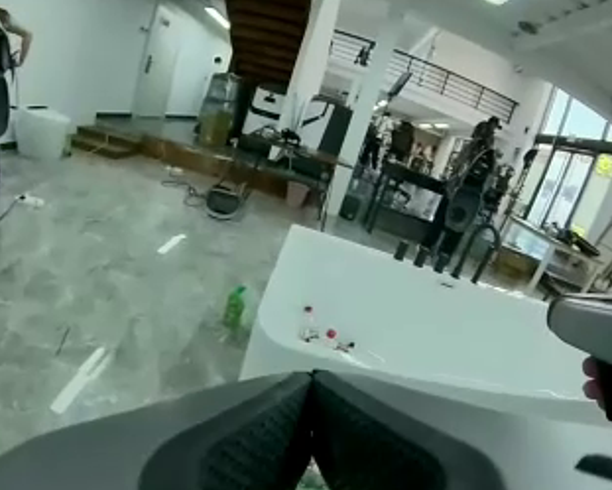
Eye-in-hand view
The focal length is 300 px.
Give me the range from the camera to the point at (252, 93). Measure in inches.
approximately 176.4 in
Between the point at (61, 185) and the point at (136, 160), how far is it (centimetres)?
approximately 141.5 cm
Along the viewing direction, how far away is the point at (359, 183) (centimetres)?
approximately 410.5 cm
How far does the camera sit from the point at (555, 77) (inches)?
approximately 119.6 in
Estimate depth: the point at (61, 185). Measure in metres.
approximately 2.205 m
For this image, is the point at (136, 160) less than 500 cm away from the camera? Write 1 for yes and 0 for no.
1
